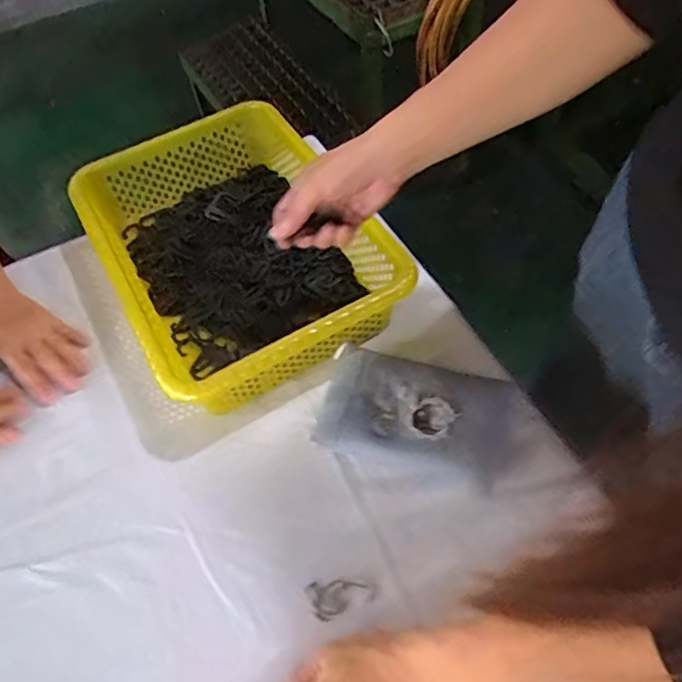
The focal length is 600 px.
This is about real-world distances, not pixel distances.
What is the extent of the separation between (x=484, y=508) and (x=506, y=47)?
35.3 cm

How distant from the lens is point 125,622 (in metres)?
0.484

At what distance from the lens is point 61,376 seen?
2.023ft

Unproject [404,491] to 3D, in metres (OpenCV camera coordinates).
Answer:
(0.054, 0.129, 0.510)

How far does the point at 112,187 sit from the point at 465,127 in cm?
44.0

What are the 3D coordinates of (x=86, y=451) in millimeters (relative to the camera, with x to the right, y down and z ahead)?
(-242, 105, 567)

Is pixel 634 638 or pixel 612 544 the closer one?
pixel 634 638

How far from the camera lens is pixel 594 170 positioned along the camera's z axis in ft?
1.899

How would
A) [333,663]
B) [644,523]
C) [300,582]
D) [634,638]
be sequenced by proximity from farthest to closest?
[300,582] → [333,663] → [644,523] → [634,638]

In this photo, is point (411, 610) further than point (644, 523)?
Yes

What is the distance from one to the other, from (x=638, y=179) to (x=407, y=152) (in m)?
0.192

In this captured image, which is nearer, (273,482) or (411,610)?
(411,610)

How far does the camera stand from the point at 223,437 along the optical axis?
0.570 metres

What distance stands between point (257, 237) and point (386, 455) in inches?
11.76

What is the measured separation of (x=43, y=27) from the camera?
2257mm

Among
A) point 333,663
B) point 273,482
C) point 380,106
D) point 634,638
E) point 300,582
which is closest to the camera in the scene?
point 634,638

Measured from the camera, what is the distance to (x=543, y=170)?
576 mm

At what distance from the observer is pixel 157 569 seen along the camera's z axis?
0.507m

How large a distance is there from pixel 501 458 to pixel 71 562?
381 mm

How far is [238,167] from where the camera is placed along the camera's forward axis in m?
0.757

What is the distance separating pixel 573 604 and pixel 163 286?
495 millimetres

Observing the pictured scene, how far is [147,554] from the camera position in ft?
1.687

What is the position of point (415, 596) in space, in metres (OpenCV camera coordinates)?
(0.059, 0.202, 0.471)
